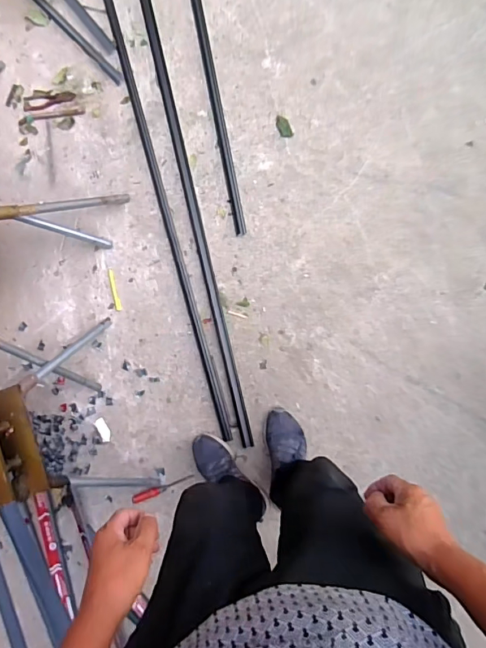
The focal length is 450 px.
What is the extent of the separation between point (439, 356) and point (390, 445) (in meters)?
0.275

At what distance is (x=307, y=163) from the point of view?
4.210 ft

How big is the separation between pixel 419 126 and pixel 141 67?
0.794 metres

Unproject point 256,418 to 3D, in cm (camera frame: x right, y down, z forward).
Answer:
(2.6, 27.1, 129.9)

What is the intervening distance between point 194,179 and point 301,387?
673mm

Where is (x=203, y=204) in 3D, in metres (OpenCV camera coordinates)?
(-0.125, -0.346, 1.295)

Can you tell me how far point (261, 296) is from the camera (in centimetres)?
130.0

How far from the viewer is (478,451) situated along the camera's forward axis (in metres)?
1.270

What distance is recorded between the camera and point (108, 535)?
19.93 inches

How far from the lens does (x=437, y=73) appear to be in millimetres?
1264

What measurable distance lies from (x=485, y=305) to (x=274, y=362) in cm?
56.2

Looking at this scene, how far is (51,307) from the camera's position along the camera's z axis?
1.325 meters

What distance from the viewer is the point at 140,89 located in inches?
50.81

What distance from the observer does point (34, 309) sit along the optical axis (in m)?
1.334

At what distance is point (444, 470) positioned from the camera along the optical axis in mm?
1283

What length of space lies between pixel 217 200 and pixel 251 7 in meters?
0.545

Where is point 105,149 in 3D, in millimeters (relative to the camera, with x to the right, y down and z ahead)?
(-422, -526, 1300)

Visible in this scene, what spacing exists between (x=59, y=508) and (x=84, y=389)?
366mm
